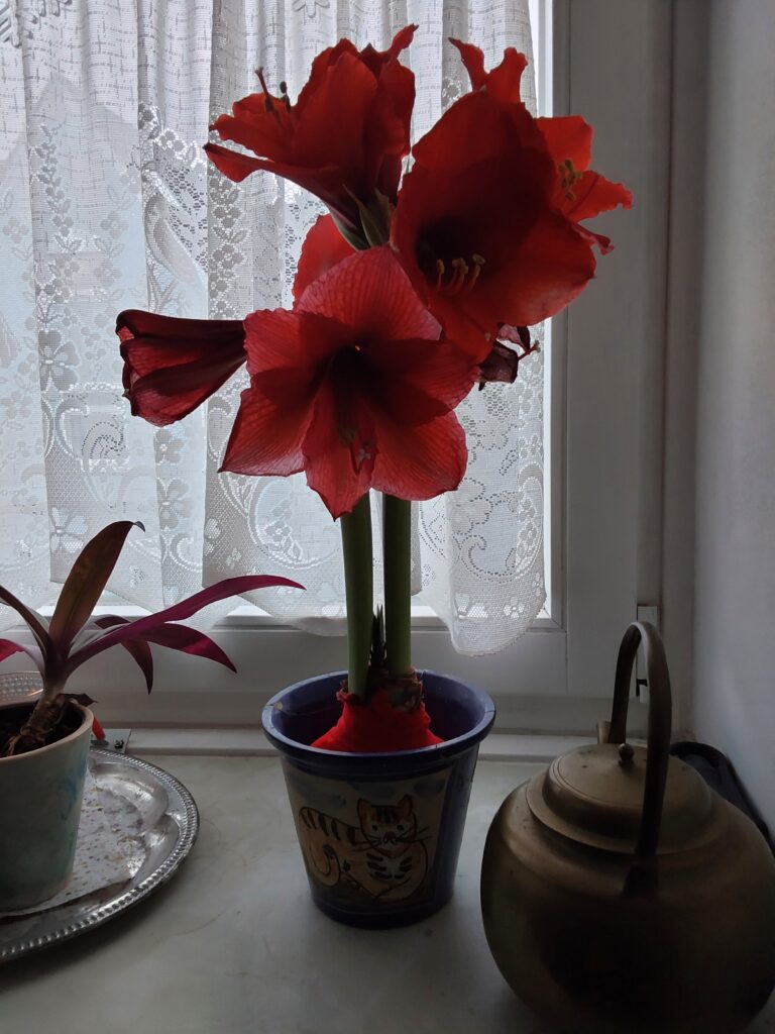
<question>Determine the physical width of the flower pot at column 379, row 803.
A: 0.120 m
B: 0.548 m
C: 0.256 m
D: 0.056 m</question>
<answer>A</answer>
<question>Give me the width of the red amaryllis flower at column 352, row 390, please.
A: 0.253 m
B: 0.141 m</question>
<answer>B</answer>
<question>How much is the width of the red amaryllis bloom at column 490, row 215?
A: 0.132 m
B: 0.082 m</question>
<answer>A</answer>
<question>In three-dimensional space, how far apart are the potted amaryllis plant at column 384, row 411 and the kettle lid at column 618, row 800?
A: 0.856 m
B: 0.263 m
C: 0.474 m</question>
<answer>B</answer>
